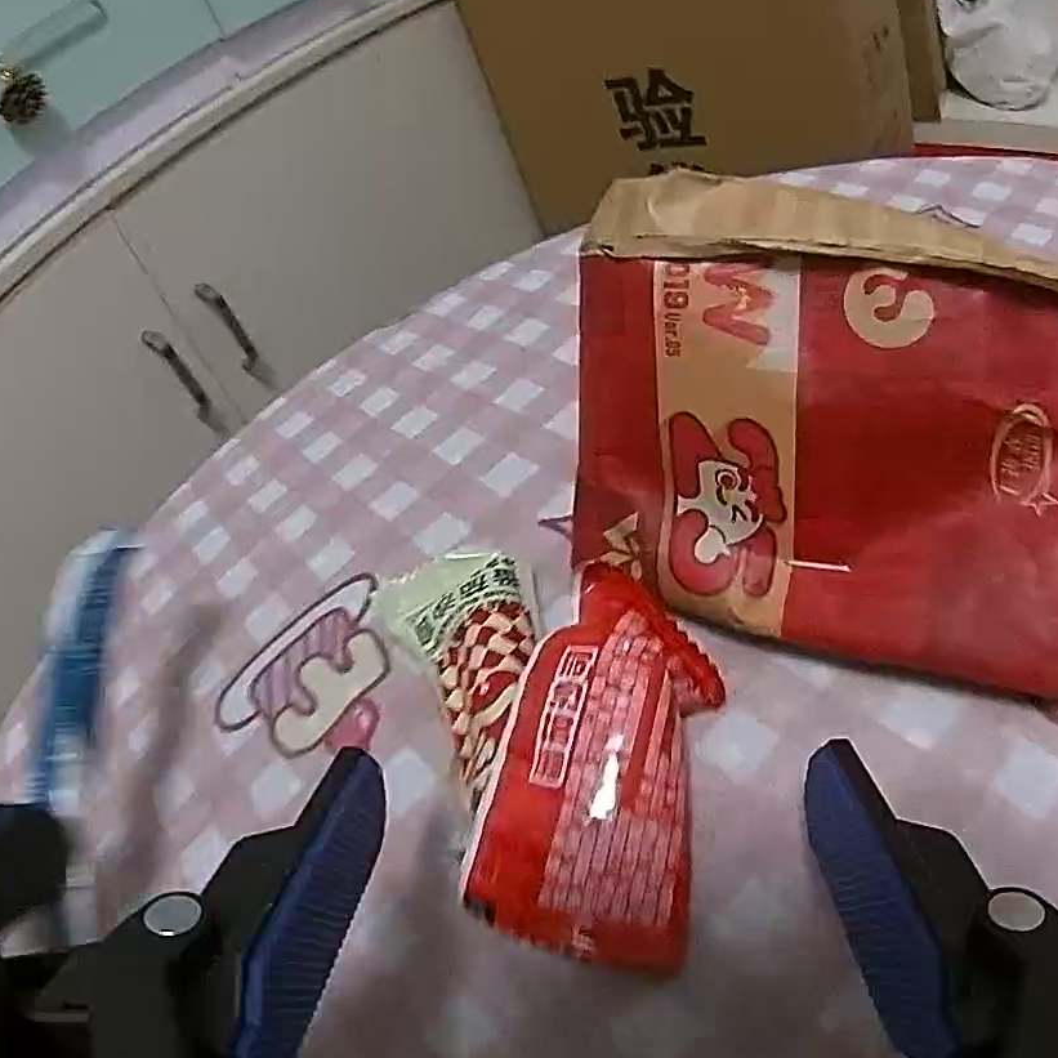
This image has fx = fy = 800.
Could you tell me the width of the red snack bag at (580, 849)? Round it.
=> 0.03 m
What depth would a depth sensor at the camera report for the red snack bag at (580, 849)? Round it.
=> 0.12 m
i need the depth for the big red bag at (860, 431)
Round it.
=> 0.13 m
